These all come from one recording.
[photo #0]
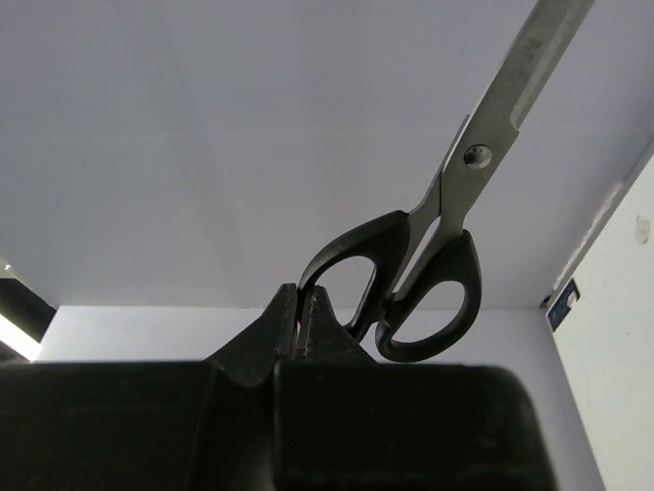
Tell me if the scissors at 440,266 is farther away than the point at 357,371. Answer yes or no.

Yes.

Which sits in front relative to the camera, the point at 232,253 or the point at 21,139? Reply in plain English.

The point at 21,139 is closer to the camera.

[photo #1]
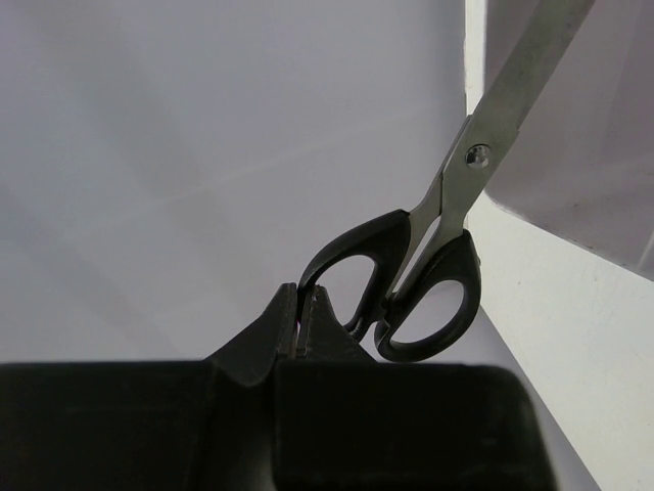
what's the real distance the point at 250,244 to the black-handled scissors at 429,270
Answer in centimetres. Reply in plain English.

43.4 cm

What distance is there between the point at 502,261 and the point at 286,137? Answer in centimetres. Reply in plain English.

Roughly 30.4 cm in a straight line.

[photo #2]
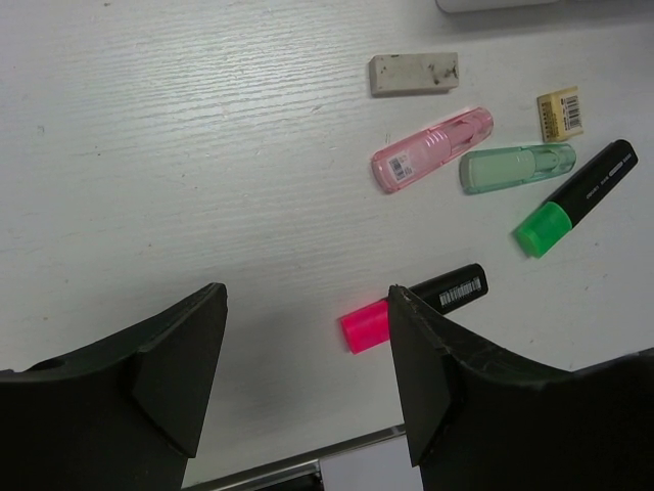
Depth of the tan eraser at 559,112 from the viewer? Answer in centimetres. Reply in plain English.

Roughly 26.5 cm from the viewpoint.

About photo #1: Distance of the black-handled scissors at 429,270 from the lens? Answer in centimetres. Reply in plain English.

It's roughly 13.2 cm from the lens.

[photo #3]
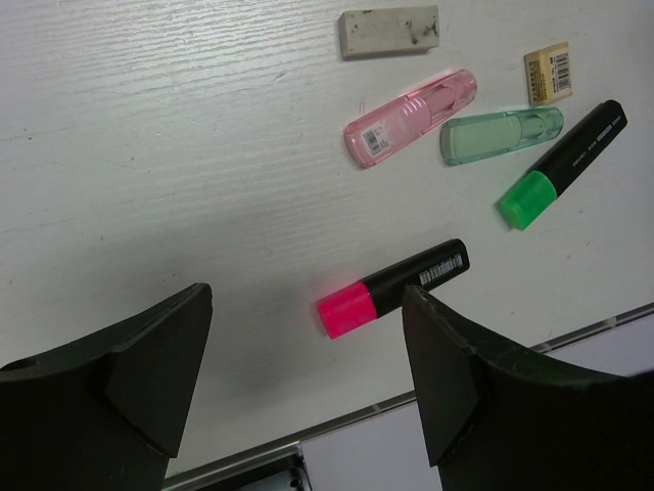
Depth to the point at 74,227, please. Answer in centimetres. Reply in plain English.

The depth is 20.7 cm.

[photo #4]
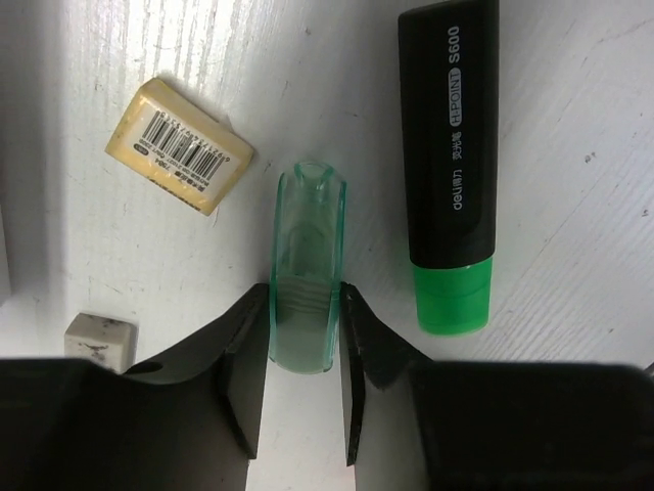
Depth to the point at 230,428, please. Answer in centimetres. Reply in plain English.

About 8.0 cm from the camera.

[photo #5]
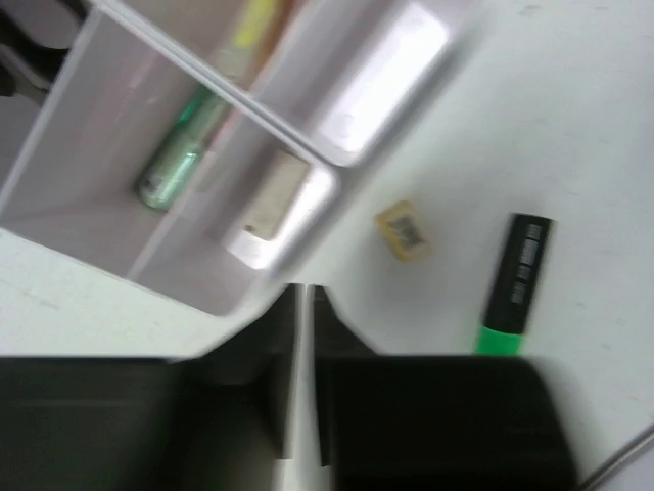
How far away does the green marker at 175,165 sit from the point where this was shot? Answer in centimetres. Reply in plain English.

About 23.3 cm from the camera.

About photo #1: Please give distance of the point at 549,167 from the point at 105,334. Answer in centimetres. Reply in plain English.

Around 62.9 cm, point to point.

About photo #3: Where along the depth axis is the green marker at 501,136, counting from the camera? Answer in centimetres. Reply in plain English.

The camera is 24.5 cm from the green marker at 501,136.

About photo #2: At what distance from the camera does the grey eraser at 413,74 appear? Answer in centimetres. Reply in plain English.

The depth is 24.0 cm.

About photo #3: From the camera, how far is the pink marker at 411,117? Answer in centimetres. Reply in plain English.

22.6 cm.

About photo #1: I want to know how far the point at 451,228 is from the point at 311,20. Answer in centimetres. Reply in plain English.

Somewhere around 33.4 cm.

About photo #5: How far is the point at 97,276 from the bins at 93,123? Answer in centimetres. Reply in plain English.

Around 15.1 cm, point to point.

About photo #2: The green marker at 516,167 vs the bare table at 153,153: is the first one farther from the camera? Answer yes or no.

Yes.

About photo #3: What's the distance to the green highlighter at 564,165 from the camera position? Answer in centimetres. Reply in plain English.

The green highlighter at 564,165 sits about 26.1 cm away.

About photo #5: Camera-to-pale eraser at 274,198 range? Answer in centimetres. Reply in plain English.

Its depth is about 24.2 cm.

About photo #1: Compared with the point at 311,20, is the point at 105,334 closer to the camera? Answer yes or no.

No.

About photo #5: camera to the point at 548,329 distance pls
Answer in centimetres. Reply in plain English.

It's about 26.0 cm away.

